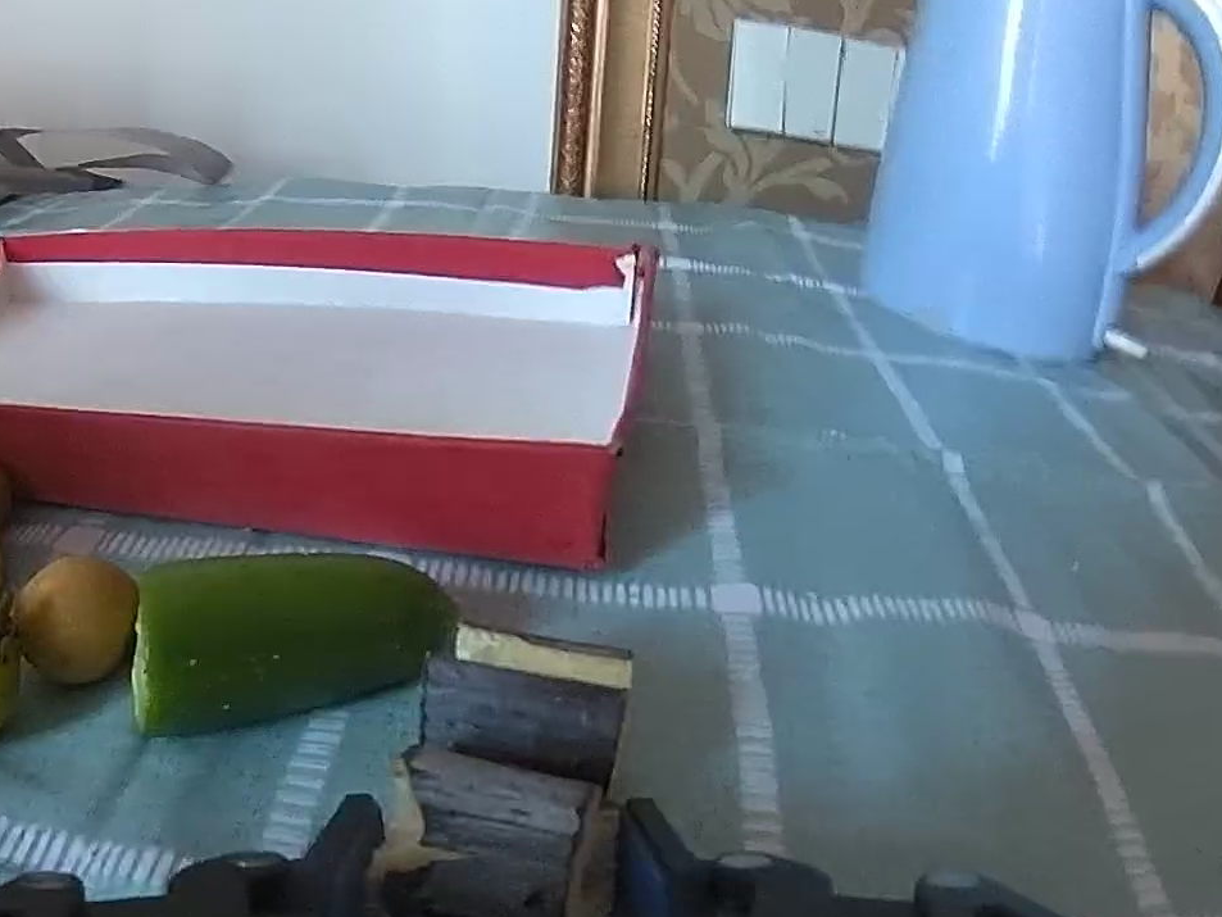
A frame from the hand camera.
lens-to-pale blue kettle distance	0.410 metres
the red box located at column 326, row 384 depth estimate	0.333 metres
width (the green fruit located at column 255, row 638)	0.032 metres
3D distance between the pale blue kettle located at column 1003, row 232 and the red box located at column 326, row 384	0.341 metres
